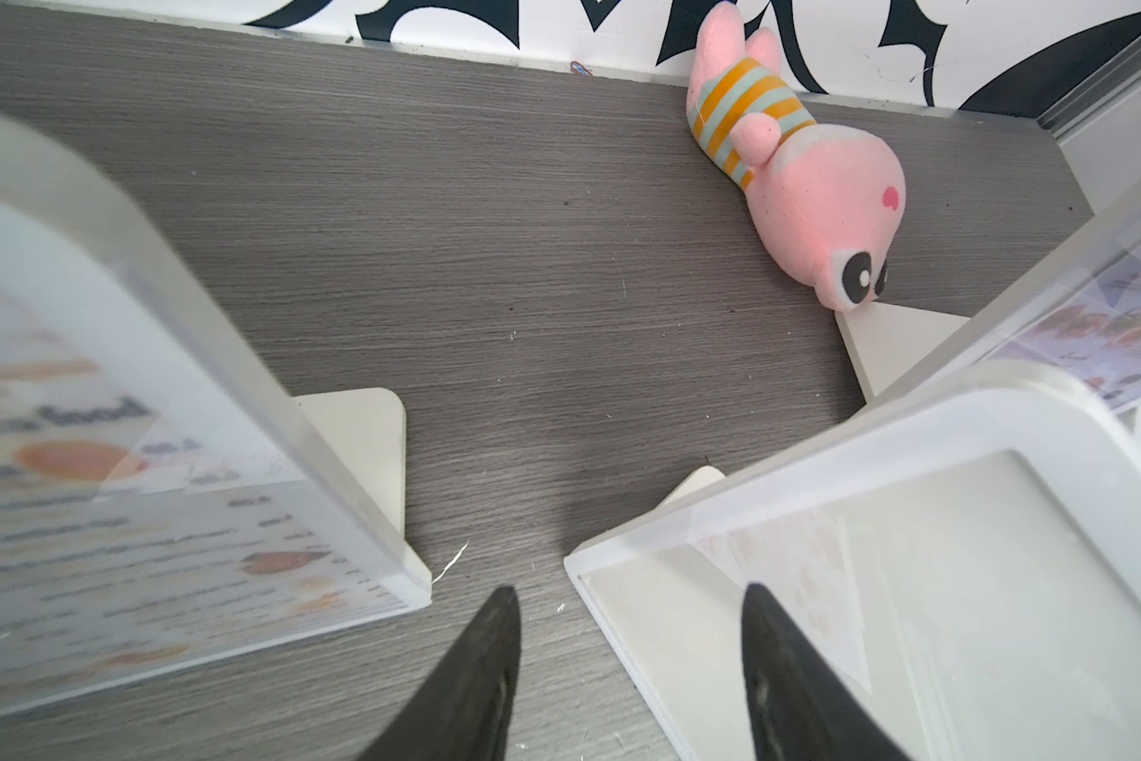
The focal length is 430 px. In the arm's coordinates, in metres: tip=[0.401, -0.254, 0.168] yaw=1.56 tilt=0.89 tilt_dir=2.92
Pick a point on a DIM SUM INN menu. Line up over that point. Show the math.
DIM SUM INN menu: pixel (162, 562)
Going straight down, the gripper lands at: (552, 580)
Error right in the picture ≈ -0.107 m
Error up in the picture ≈ 0.010 m
Picture right, in the arm's axes = (cos(yaw), sin(yaw)) = (cos(1.56), sin(1.56)) = (0.011, 1.000)
Picture up, in the arm's axes = (-sin(yaw), cos(yaw)) = (-1.000, 0.011)
Move = error right × picture right + error up × picture up = -0.107 × (0.011, 1.000) + 0.010 × (-1.000, 0.011) = (-0.011, -0.107) m
Target = tip + move = (0.401, -0.254) + (-0.011, -0.107) = (0.390, -0.361) m
Distance to move = √((-0.011)² + (-0.107)²) = 0.108 m
Lined up before moving (within 0.02 m)? 0.108 ≥ 0.02, so no
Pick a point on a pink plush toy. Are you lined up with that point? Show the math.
Pink plush toy: pixel (817, 177)
Going straight down, the gripper lands at: (552, 580)
Error right in the picture ≈ 0.141 m
Error up in the picture ≈ 0.214 m
Picture right, in the arm's axes = (cos(yaw), sin(yaw)) = (cos(1.56), sin(1.56)) = (0.011, 1.000)
Picture up, in the arm's axes = (-sin(yaw), cos(yaw)) = (-1.000, 0.011)
Move = error right × picture right + error up × picture up = 0.141 × (0.011, 1.000) + 0.214 × (-1.000, 0.011) = (-0.212, 0.143) m
Target = tip + move = (0.401, -0.254) + (-0.212, 0.143) = (0.189, -0.111) m
Distance to move = √((-0.212)² + 0.143²) = 0.256 m
Lined up (within 0.02 m)? 0.256 ≥ 0.02, so no
